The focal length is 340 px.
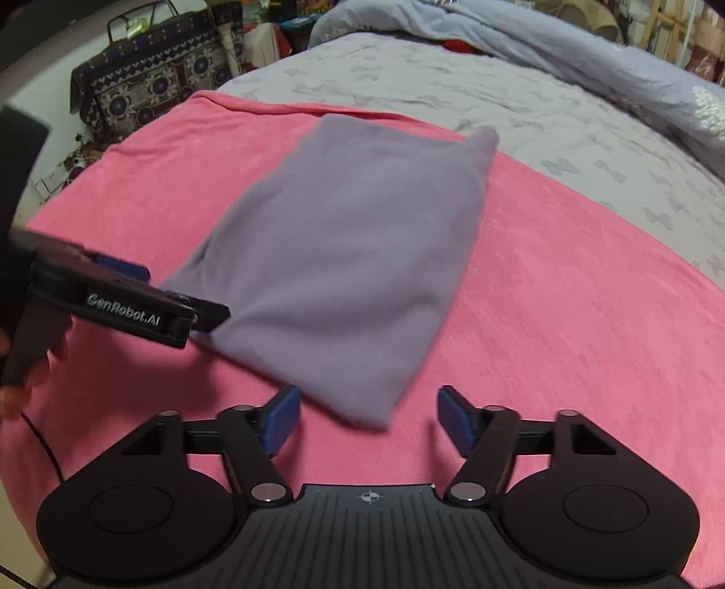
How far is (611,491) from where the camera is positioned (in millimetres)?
47

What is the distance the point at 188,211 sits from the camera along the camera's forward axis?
27.5 cm

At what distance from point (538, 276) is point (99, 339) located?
1.137ft

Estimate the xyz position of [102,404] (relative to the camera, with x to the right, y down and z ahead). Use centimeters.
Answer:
(-18.3, 6.3, 17.3)

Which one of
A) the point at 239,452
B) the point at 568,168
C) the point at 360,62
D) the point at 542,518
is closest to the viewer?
the point at 542,518

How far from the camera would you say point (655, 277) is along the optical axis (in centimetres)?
24.9

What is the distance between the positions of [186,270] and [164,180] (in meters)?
0.195

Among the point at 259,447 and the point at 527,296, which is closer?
the point at 259,447

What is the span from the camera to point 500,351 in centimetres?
20.5

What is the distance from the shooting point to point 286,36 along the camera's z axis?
3.931 feet

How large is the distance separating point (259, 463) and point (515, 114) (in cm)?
54.2

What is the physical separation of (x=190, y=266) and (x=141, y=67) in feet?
4.201

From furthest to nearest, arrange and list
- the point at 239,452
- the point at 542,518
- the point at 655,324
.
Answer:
the point at 655,324, the point at 239,452, the point at 542,518

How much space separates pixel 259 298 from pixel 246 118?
1.113 ft

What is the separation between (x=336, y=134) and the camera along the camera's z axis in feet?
0.907

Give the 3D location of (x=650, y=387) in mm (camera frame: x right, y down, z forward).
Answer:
(214, 57, 187)

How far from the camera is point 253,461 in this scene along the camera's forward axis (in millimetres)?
66

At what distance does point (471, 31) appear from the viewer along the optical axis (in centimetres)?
56.6

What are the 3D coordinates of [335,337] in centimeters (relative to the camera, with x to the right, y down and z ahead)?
(-1.8, 1.3, 18.5)

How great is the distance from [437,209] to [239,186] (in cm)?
19.7

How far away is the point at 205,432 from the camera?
0.081 meters

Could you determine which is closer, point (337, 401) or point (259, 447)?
point (259, 447)
